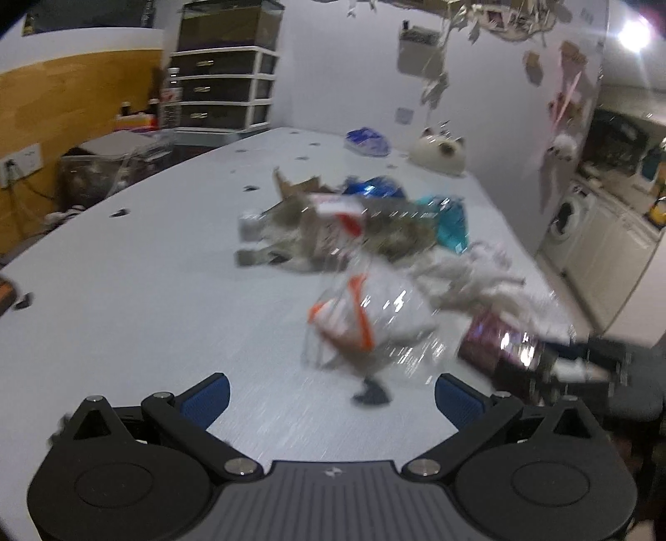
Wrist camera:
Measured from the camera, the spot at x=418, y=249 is 14 inches away.
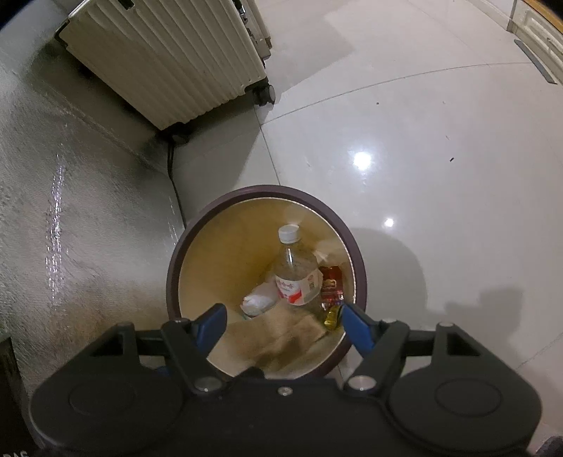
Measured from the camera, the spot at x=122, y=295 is 14 inches away.
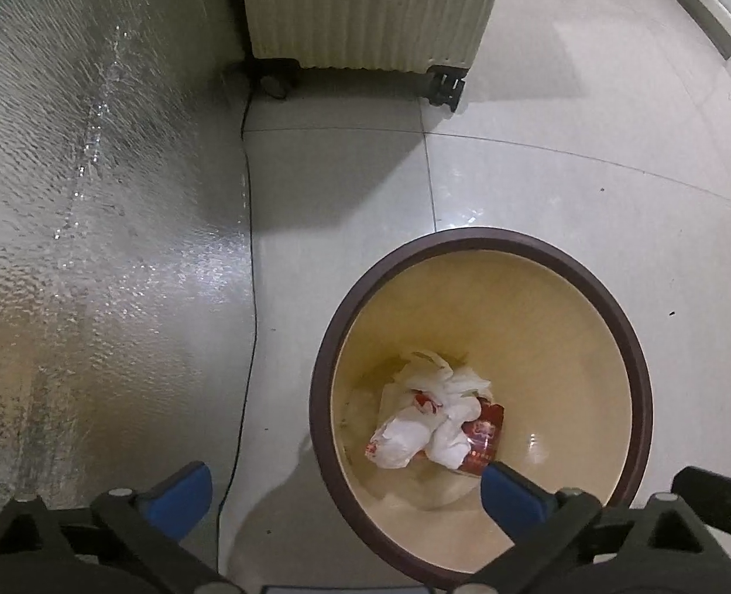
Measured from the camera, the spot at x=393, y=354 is 20 inches away.
